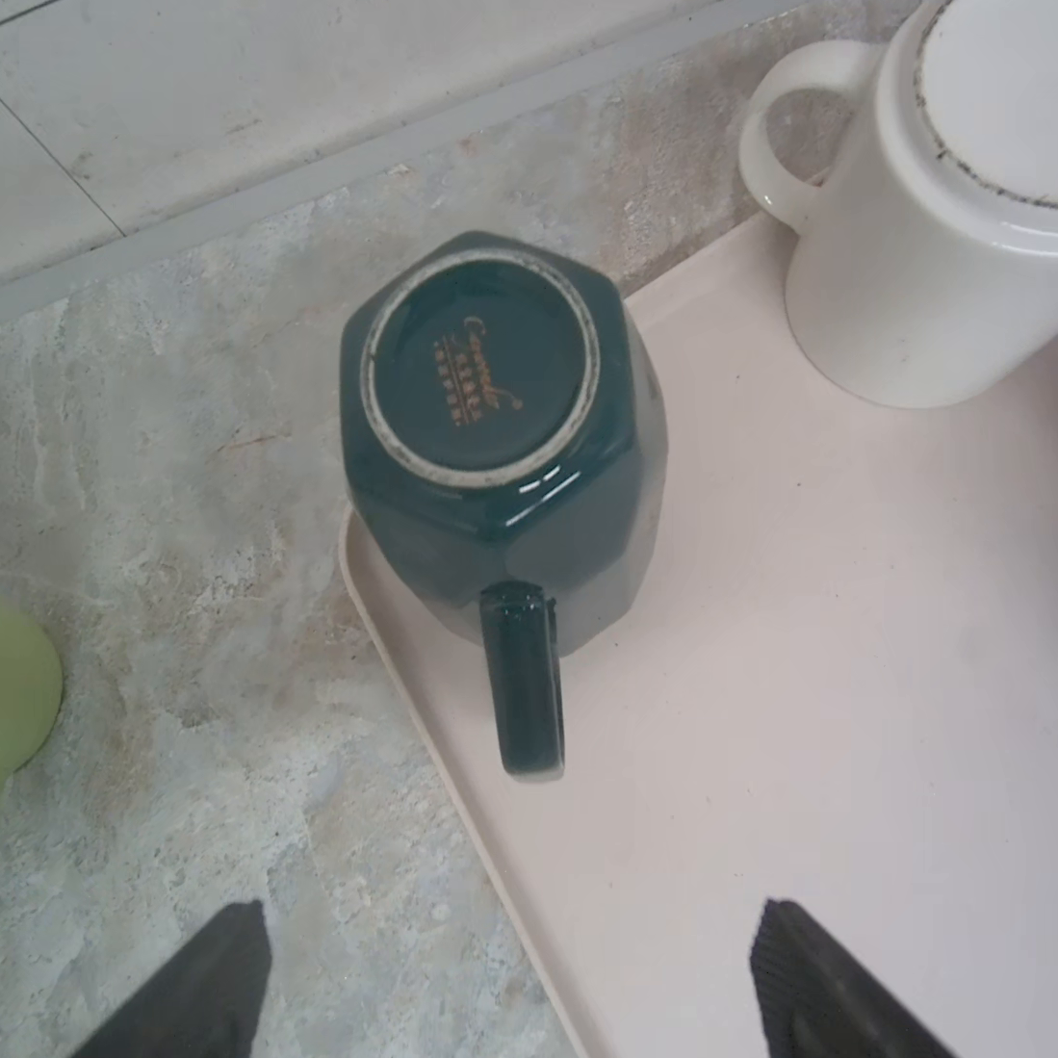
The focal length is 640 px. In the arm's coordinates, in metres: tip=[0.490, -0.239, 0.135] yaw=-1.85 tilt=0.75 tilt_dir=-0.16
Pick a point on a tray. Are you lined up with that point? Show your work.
Tray: pixel (868, 699)
Going straight down, the gripper lands at: (559, 828)
Error right in the picture ≈ 0.099 m
Error up in the picture ≈ 0.036 m
Picture right, in the arm's axes = (cos(yaw), sin(yaw)) = (cos(-1.85), sin(-1.85)) = (-0.276, -0.961)
Picture up, in the arm's axes = (-sin(yaw), cos(yaw)) = (0.961, -0.276)
Move = error right × picture right + error up × picture up = 0.099 × (-0.276, -0.961) + 0.036 × (0.961, -0.276) = (0.007, -0.105) m
New position = tip + move = (0.490, -0.239) + (0.007, -0.105) = (0.497, -0.344) m
Distance to move = √(0.007² + (-0.105)²) = 0.105 m
Lined up (within 0.02 m)? 0.105 ≥ 0.02, so no
